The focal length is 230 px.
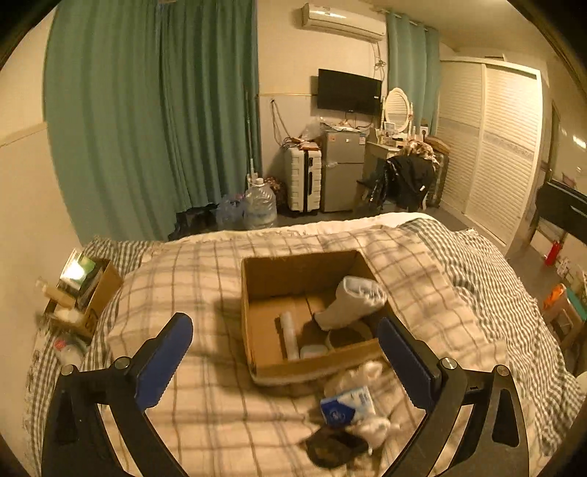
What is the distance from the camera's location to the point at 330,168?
1.911 meters

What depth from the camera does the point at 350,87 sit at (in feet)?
5.790

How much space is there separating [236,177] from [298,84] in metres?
1.160

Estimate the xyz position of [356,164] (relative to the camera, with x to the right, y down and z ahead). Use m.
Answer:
(0.674, -0.820, 1.940)

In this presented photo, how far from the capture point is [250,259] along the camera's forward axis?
371mm

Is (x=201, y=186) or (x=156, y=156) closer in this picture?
(x=156, y=156)

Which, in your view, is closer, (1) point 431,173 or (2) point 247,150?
(1) point 431,173

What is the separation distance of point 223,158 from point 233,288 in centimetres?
198.0

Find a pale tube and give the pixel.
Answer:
[288,333]

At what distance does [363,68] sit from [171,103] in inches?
77.73

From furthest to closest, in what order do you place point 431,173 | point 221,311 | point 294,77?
point 294,77 > point 431,173 > point 221,311

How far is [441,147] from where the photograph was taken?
1943mm

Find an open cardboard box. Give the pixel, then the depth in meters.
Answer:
(257, 294), 0.425 meters

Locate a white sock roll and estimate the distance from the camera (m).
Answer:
[352, 302], 0.309 m

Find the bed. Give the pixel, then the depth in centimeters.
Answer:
(220,404), 23.5 centimeters

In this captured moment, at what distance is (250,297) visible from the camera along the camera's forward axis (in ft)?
1.398

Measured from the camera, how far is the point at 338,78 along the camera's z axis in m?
1.695

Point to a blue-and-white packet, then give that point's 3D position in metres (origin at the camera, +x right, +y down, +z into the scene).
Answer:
[348,406], at (0.091, 0.221, 0.258)

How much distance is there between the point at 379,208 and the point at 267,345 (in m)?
1.334

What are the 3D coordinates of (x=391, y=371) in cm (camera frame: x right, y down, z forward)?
(17.4, 19.5, 30.0)

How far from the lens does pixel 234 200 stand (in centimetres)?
199.1

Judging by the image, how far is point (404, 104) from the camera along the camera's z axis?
1884 mm
